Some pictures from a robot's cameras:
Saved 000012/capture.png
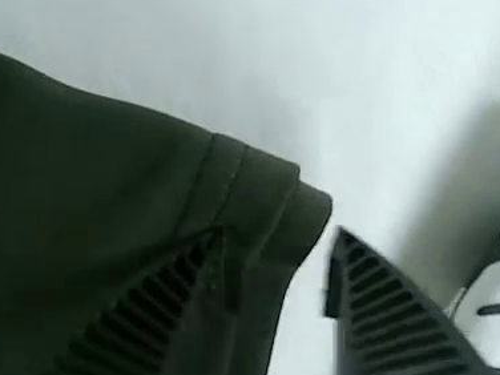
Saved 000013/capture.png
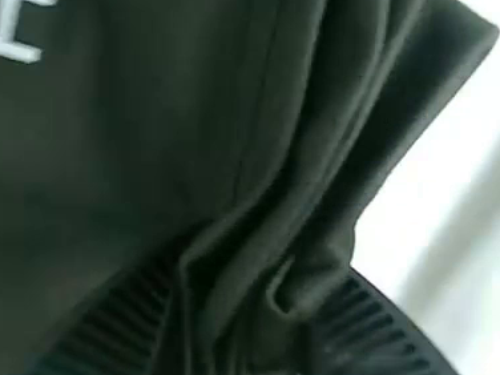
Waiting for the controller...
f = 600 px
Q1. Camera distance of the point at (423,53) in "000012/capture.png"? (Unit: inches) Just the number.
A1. 5.3

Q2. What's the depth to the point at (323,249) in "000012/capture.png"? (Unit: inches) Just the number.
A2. 5.6

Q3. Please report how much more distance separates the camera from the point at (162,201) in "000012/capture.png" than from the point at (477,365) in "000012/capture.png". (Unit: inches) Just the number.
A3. 1.5

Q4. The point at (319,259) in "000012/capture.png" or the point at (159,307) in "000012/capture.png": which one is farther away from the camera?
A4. point at (319,259) in "000012/capture.png"

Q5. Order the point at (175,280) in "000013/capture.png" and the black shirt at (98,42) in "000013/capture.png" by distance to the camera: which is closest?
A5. point at (175,280) in "000013/capture.png"

